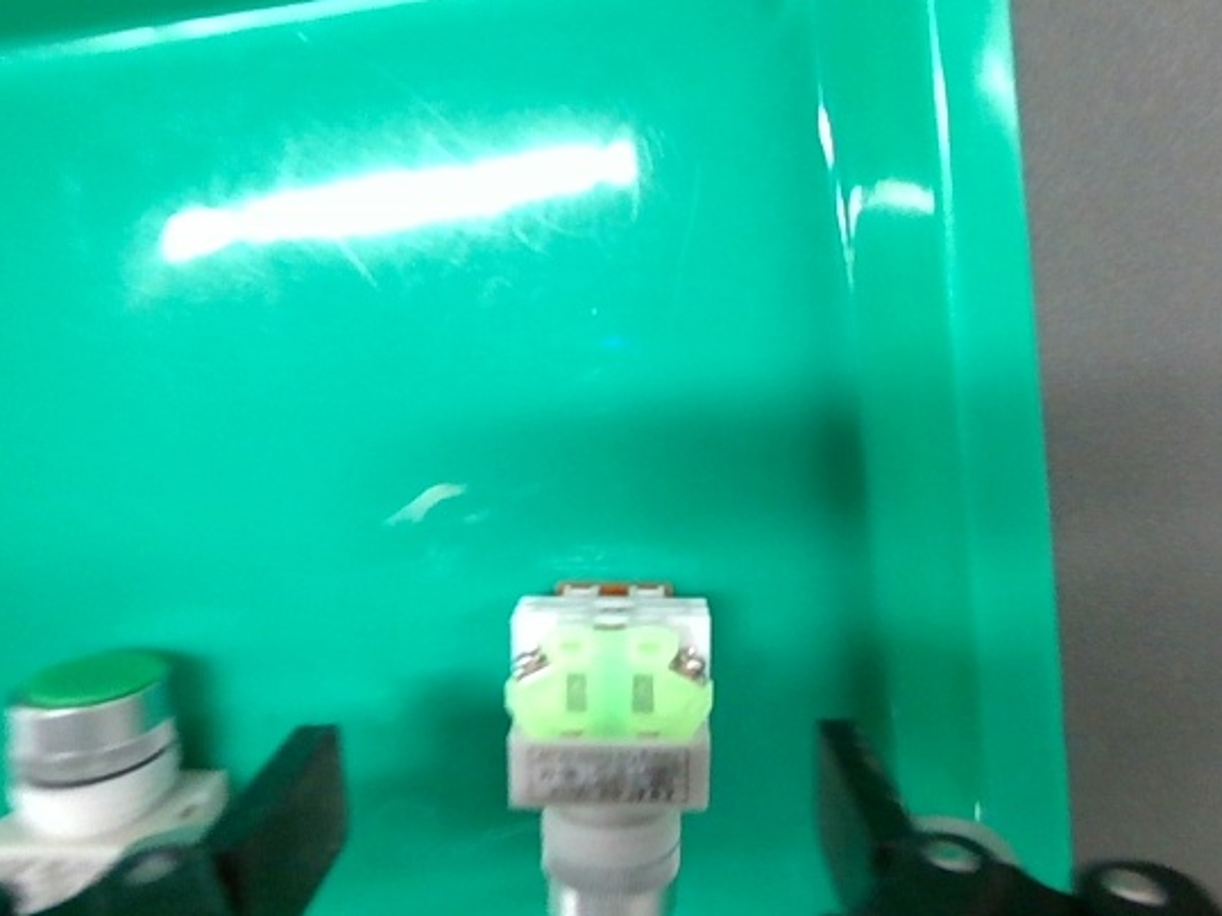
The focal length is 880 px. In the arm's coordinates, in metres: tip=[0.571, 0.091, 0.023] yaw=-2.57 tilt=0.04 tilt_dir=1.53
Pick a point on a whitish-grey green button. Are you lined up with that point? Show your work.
Whitish-grey green button: pixel (611, 744)
Spot straight below the gripper: (581, 786)
Gap right in the picture ≈ 0.006 m
Gap up in the picture ≈ 0.011 m
Picture right, in the arm's axes = (cos(yaw), sin(yaw)) = (cos(-2.57), sin(-2.57)) = (-0.841, -0.541)
Picture up, in the arm's axes = (-sin(yaw), cos(yaw)) = (0.541, -0.841)
Move = gap right × picture right + gap up × picture up = 0.006 × (-0.841, -0.541) + 0.011 × (0.541, -0.841) = (0.001, -0.012) m
Goal = tip + move = (0.571, 0.091) + (0.001, -0.012) = (0.572, 0.079) m
Distance to move = √(0.001² + (-0.012)²) = 0.012 m
Lined up (within 0.02 m)? 0.012 < 0.02, so yes
